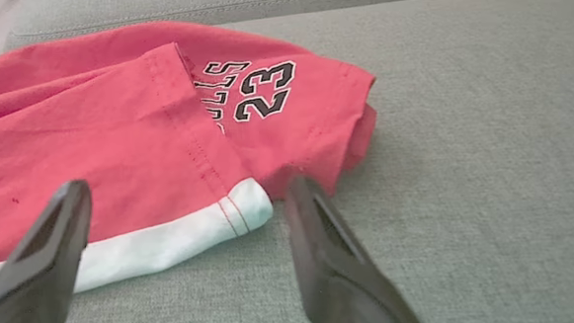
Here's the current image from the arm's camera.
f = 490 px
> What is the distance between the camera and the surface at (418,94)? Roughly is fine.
Approx. 0.28 meters.
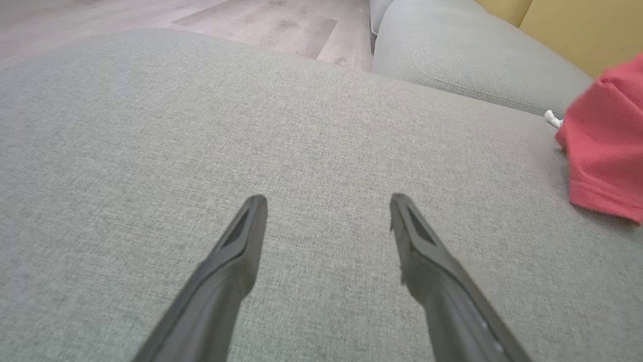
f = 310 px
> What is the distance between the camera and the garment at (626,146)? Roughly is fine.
Approx. 0.22 meters.
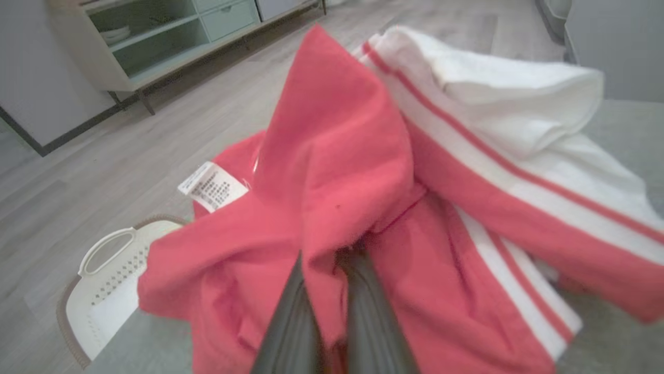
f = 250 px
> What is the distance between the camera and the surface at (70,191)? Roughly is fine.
Approx. 0.93 meters.
